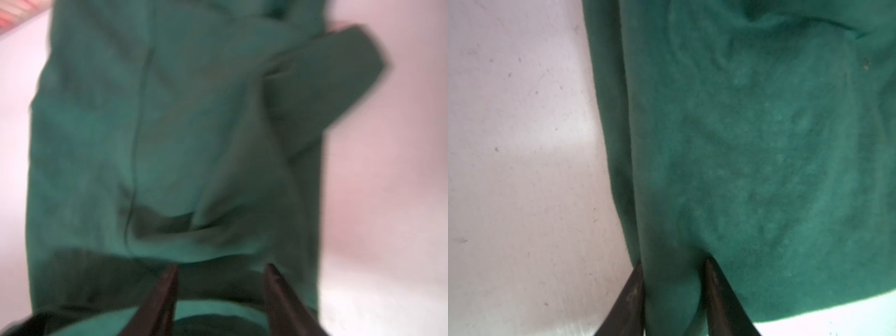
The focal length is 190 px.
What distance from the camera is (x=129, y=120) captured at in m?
0.143

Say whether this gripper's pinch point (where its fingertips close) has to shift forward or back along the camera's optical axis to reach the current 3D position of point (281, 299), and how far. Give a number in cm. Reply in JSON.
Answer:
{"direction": "back", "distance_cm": 2.4}

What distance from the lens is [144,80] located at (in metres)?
0.140

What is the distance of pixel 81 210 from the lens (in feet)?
0.508

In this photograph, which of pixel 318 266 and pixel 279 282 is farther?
pixel 318 266

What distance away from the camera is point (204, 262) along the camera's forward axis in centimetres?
12.1

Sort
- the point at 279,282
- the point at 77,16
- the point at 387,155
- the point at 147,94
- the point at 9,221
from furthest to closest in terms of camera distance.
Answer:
the point at 9,221 > the point at 77,16 > the point at 147,94 > the point at 387,155 > the point at 279,282

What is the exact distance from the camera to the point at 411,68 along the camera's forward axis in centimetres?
9.8

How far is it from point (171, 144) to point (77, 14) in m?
0.150

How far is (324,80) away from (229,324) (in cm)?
14.5

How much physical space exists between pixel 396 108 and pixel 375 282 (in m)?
0.086

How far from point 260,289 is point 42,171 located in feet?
0.676

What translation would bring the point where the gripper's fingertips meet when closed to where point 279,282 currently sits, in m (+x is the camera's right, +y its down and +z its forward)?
(0.026, -0.006, -0.016)

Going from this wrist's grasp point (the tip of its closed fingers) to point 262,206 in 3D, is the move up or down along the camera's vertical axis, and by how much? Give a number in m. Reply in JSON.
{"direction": "up", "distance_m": 0.028}

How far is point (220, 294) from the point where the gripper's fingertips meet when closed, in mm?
34

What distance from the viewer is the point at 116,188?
0.145 m

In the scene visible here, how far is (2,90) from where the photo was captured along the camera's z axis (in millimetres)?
208

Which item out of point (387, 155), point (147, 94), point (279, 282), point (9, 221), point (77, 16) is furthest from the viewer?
point (9, 221)

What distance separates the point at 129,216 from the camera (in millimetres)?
137

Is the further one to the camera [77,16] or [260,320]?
[77,16]

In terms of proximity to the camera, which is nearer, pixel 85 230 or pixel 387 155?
pixel 387 155

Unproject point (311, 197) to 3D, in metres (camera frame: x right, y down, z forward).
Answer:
(0.050, 0.016, 0.109)

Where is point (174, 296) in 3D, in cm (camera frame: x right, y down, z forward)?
(-2.3, 5.5, 8.5)

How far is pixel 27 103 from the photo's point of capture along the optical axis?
193 millimetres

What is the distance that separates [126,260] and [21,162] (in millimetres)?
168

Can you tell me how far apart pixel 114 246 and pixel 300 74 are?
0.165 metres

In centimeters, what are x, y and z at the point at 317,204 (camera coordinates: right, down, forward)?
(5.3, 1.9, 10.8)
